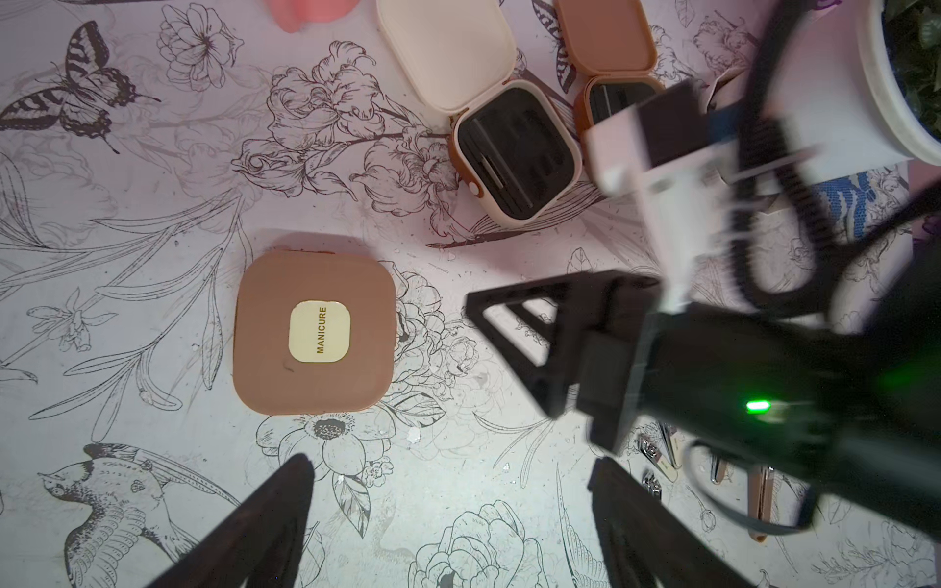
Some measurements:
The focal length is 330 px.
### How far is the closed brown case located at <312, 331> from the end effector fingertips, in mm?
approx 177mm

